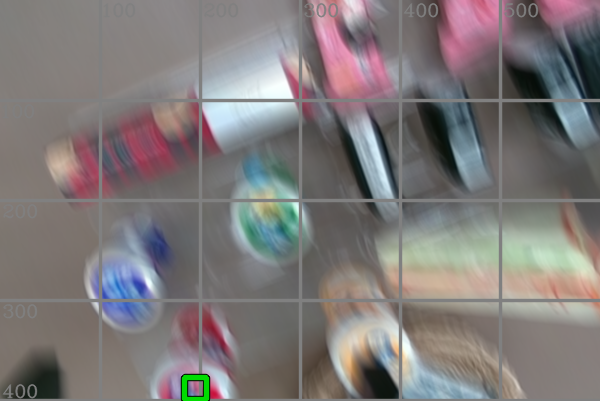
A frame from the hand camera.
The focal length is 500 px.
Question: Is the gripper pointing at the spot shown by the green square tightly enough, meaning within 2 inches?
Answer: Nope

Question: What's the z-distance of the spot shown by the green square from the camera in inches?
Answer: Roughly 13.8 inches.

